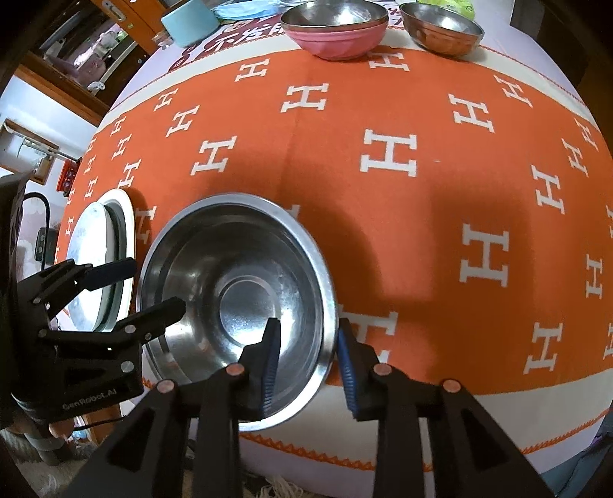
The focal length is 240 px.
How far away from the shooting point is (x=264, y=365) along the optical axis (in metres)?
0.083

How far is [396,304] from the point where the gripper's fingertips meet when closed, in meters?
0.066

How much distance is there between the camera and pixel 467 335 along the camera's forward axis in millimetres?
136

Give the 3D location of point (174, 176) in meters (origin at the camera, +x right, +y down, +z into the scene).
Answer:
(-0.151, -0.099, 0.222)

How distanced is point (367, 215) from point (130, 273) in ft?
0.674

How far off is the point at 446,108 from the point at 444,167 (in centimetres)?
7.8

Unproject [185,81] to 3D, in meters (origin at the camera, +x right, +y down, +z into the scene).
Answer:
(-0.209, -0.312, 0.268)

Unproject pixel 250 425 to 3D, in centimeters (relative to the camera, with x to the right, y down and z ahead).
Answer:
(-3.2, 9.2, 10.7)

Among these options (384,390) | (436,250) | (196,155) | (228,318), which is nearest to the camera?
(384,390)

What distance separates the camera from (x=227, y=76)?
0.238 m

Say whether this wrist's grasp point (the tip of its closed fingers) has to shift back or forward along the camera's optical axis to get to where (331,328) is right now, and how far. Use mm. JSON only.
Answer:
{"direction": "back", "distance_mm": 19}

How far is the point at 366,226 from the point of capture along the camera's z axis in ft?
0.544

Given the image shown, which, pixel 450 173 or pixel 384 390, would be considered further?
pixel 450 173

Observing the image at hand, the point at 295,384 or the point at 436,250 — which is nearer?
the point at 295,384

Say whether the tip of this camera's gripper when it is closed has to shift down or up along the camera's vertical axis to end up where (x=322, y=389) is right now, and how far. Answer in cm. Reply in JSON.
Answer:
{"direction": "down", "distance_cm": 5.7}

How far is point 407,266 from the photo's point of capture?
155 millimetres

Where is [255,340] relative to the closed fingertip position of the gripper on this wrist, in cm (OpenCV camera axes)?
(-4.1, 2.2, 3.9)

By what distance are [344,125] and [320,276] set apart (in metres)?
0.149

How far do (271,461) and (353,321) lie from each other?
0.497 ft

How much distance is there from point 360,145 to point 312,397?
7.38 inches

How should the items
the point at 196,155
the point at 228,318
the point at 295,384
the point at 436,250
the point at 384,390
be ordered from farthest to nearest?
the point at 196,155
the point at 228,318
the point at 436,250
the point at 295,384
the point at 384,390

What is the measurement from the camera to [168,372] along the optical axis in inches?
5.50

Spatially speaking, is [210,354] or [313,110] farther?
[313,110]

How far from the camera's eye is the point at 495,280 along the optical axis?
0.135 m

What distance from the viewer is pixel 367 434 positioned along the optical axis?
14.1cm

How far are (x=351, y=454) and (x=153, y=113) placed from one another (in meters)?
0.523

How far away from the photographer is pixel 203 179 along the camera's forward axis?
21.0 centimetres
